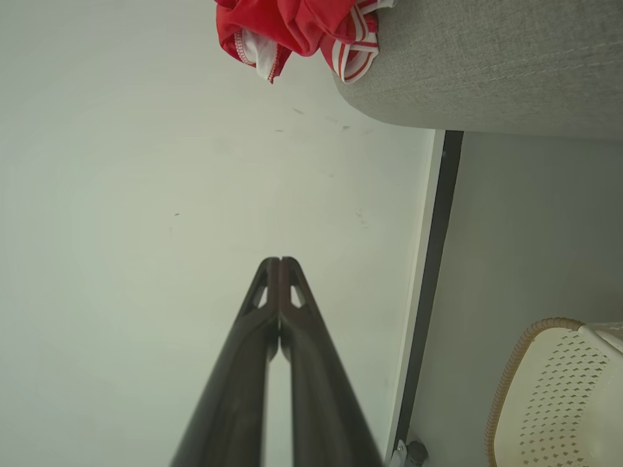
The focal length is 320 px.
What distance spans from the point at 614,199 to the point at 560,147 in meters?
0.111

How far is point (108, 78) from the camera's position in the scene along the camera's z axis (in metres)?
0.515

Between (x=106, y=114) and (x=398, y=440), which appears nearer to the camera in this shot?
(x=106, y=114)

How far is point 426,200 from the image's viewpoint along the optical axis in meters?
0.706

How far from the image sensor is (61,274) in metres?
0.602

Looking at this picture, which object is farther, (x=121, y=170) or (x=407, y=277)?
(x=407, y=277)

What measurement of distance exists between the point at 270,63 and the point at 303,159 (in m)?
0.339

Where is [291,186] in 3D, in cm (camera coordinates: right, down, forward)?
(-4.1, -9.5, 64.6)

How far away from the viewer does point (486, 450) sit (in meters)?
0.457

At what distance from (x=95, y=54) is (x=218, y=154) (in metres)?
0.246

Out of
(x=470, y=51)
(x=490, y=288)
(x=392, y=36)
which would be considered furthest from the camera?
(x=490, y=288)

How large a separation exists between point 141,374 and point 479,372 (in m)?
0.788

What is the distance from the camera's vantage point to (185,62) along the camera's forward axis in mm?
534

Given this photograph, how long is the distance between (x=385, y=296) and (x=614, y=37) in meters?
0.704

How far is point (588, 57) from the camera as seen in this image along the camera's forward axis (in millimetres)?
144

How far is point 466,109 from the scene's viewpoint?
25.8 cm

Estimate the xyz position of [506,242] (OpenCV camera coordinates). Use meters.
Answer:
(0.356, 0.018, 0.587)

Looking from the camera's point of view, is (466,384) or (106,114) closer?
(106,114)

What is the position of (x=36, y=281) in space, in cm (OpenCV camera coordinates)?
(-57.0, 9.7, 59.3)

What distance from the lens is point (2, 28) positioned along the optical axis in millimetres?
452

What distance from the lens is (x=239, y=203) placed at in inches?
25.05

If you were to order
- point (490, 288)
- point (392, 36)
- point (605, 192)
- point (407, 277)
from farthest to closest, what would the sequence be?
point (407, 277)
point (490, 288)
point (605, 192)
point (392, 36)

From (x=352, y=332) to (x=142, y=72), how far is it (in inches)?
28.35
